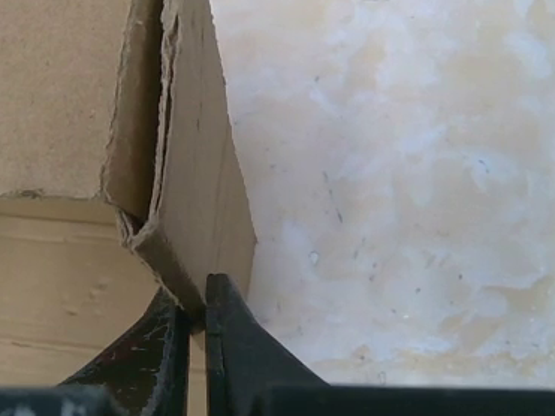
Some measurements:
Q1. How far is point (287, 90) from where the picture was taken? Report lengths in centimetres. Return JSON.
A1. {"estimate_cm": 27.8}

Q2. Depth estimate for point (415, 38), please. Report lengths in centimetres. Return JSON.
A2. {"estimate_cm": 28.1}

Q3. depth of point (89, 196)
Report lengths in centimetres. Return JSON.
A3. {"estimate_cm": 8.5}

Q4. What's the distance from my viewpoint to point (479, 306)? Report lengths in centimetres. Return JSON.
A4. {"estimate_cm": 25.0}

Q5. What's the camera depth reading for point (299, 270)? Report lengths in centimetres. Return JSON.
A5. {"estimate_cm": 25.6}

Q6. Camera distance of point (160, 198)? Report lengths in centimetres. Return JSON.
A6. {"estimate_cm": 9.6}

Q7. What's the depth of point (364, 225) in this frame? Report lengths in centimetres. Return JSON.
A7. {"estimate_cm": 26.0}

